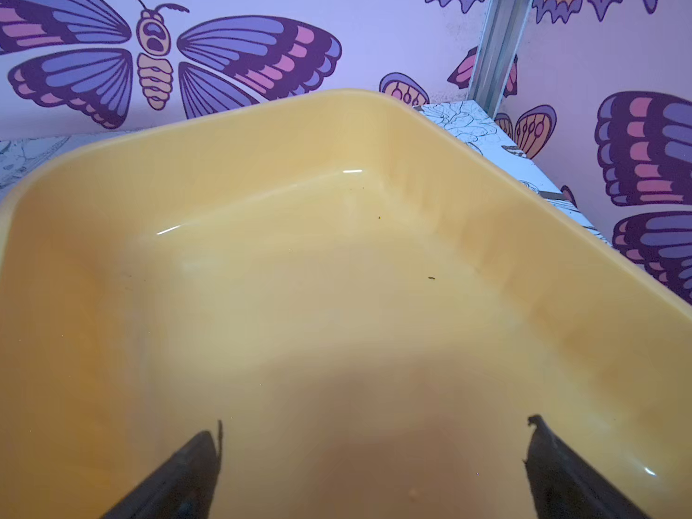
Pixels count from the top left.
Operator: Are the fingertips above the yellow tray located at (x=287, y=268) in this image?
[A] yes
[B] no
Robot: B
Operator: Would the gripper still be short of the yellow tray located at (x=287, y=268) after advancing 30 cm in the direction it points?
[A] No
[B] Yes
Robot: A
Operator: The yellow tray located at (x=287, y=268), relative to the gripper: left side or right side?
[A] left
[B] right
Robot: A
